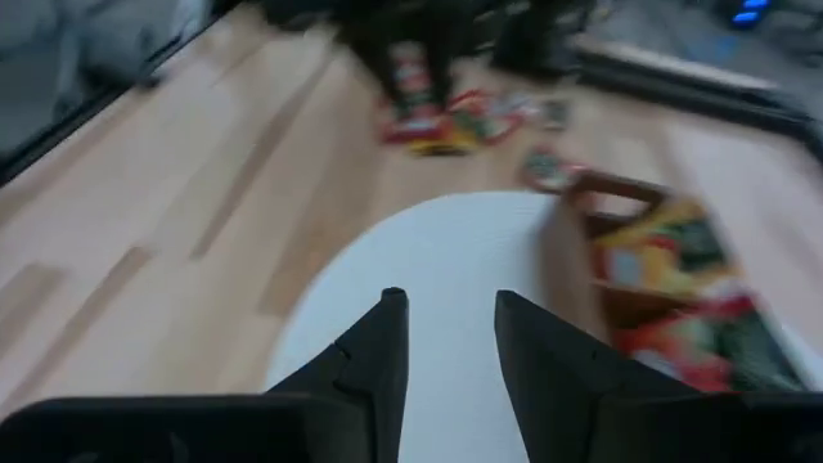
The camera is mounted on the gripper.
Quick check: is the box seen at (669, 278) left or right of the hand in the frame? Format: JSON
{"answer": "right"}

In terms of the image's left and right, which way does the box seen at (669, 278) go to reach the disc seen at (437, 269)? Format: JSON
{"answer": "left"}

